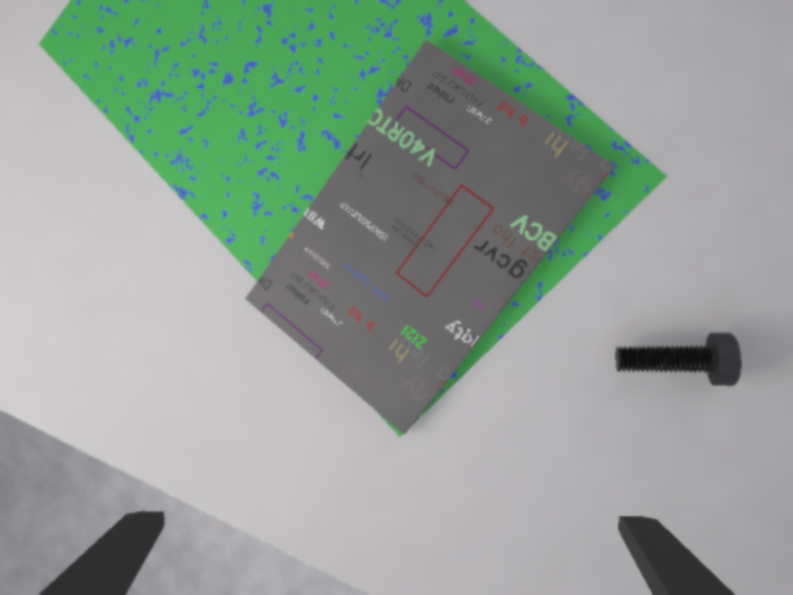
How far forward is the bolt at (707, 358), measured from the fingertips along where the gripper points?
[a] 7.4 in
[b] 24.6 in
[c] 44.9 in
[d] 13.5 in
a

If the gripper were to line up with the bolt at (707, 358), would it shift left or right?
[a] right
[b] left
a

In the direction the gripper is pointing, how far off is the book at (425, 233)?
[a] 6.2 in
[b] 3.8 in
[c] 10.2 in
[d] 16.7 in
c

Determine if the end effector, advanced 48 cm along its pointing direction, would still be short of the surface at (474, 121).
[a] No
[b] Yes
a

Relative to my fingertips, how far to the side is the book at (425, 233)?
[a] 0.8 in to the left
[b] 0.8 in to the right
b

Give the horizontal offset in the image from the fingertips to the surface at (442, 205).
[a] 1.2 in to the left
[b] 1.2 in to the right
b

